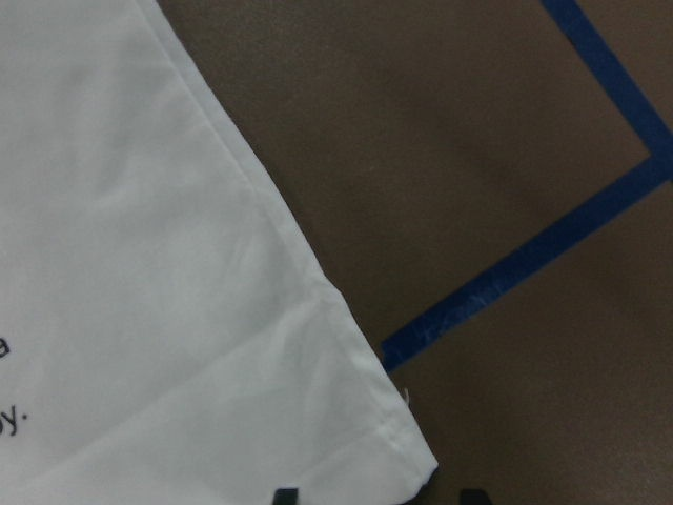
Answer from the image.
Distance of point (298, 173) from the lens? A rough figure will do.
17 cm, roughly.

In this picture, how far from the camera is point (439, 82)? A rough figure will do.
Maybe 17 cm.

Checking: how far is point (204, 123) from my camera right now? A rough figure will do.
17 cm from the camera.

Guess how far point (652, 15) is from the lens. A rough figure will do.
17 cm.

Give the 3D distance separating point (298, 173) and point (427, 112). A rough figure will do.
My estimate is 5 cm.

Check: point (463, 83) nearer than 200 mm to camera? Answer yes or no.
yes

